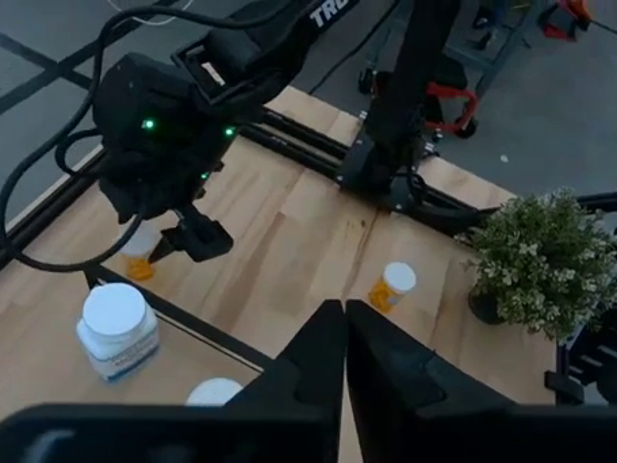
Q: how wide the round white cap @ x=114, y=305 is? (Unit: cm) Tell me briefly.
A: About 4.0 centimetres across.
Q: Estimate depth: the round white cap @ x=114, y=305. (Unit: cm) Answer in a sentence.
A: I'd say 29.6 centimetres.
